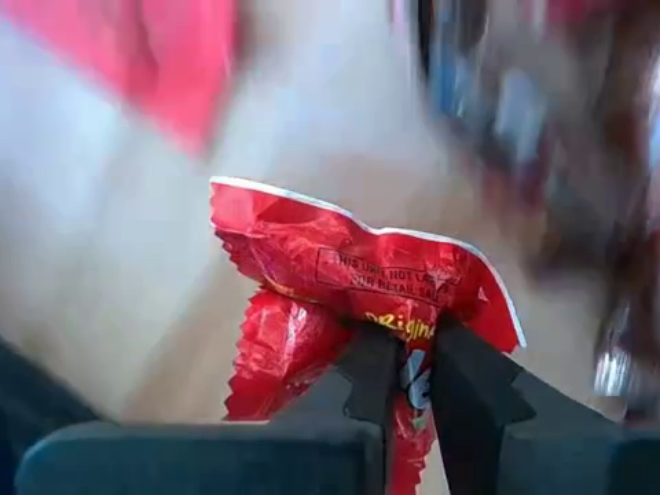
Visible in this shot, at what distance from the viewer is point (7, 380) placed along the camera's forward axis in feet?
0.604

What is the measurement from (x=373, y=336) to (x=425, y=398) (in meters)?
0.018

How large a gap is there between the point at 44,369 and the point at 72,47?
126mm

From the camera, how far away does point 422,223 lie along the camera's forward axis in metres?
0.124

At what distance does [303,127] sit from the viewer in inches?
5.03

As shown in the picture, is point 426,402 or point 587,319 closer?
point 426,402

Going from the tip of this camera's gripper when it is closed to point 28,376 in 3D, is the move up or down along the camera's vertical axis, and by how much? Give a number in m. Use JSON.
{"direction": "down", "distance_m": 0.032}

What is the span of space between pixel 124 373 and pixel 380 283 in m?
0.131

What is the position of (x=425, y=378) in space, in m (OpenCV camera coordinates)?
(0.019, 0.027, 0.089)

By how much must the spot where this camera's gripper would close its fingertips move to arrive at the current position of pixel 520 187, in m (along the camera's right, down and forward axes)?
(0.030, -0.036, 0.004)

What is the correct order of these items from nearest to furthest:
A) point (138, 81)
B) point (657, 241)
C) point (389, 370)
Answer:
point (389, 370) < point (657, 241) < point (138, 81)

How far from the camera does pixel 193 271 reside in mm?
153

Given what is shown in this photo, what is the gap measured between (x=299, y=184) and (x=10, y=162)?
107 mm

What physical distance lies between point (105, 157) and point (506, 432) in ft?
0.477

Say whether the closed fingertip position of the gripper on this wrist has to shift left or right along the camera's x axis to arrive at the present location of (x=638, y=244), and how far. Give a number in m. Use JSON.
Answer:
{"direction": "right", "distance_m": 0.059}

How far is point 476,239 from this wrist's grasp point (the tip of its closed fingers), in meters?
0.033

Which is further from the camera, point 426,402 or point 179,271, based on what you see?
point 179,271

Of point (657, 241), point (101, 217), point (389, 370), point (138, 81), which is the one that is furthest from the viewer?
point (101, 217)

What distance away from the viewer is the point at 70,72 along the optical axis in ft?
0.475

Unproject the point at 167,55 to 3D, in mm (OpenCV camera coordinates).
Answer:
(-47, -55, 132)

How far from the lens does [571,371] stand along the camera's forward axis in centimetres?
12.4

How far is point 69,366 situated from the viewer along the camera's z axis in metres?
0.184

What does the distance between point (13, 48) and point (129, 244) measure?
0.230 feet

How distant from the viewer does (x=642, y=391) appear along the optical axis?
11.6 centimetres

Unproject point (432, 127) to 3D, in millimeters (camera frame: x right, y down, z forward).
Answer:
(27, -32, 116)

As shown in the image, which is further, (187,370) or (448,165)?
(187,370)

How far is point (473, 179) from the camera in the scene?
0.117 m
